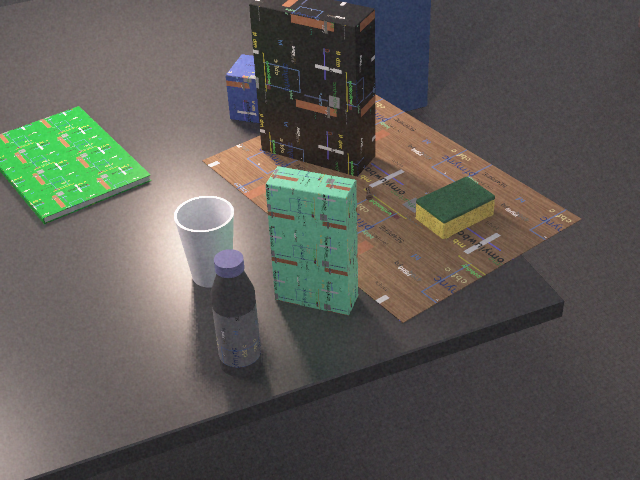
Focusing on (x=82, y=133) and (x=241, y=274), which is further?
(x=82, y=133)

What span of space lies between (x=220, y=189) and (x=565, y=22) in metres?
2.139

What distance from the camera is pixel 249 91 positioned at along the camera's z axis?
1455mm

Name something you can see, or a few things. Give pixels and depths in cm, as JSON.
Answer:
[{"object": "sponge", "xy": [455, 207], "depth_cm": 125.5}, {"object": "box", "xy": [316, 81], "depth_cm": 130.7}]

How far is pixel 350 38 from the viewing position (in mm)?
1241

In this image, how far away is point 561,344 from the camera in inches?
81.53

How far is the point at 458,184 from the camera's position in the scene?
1293mm

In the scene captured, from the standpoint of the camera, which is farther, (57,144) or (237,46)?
(237,46)

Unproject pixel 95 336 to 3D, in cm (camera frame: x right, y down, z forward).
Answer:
(-25.6, 11.0, 114.3)

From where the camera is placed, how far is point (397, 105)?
277.3 centimetres

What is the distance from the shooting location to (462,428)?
190.6 centimetres

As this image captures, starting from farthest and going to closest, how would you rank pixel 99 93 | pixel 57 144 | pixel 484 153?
pixel 484 153, pixel 99 93, pixel 57 144

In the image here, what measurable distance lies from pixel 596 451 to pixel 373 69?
36.53 inches

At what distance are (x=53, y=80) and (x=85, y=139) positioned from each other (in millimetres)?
214

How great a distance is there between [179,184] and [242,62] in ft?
0.744

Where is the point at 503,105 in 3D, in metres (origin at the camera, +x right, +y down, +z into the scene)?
(0.515, -0.377, 2.811)

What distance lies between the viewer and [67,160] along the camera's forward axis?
141.0cm

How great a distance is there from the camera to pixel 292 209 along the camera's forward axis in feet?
3.558
